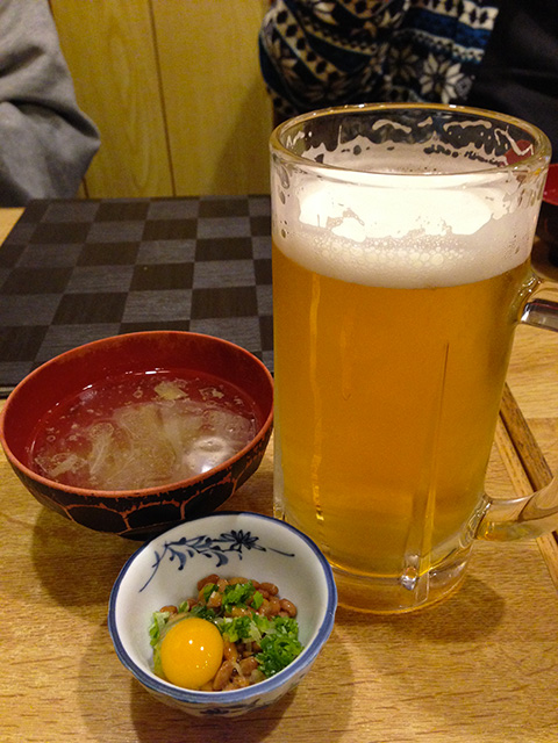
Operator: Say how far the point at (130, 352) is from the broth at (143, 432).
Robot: approximately 57 mm
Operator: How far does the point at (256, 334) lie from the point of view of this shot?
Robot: approximately 631 mm
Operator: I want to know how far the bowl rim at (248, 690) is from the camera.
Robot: approximately 360 mm
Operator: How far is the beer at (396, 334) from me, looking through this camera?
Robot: approximately 382 mm
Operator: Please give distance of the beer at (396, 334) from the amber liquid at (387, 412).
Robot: approximately 34 mm
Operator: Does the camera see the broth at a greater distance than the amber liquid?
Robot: yes
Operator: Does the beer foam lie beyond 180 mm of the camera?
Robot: yes
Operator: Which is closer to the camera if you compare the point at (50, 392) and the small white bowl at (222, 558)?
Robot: the small white bowl at (222, 558)
